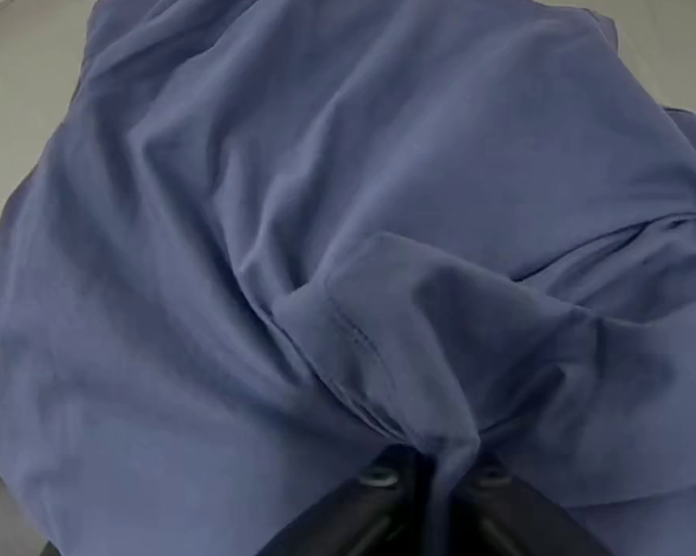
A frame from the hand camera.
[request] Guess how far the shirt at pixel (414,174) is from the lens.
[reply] 13.3cm, roughly.
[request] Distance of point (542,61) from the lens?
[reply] About 13.3cm.
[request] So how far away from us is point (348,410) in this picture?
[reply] Its depth is about 12.9cm.
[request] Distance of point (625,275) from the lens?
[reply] I'd say 12.6cm.
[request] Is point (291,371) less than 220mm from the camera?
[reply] yes
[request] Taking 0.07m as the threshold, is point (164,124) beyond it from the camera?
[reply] yes
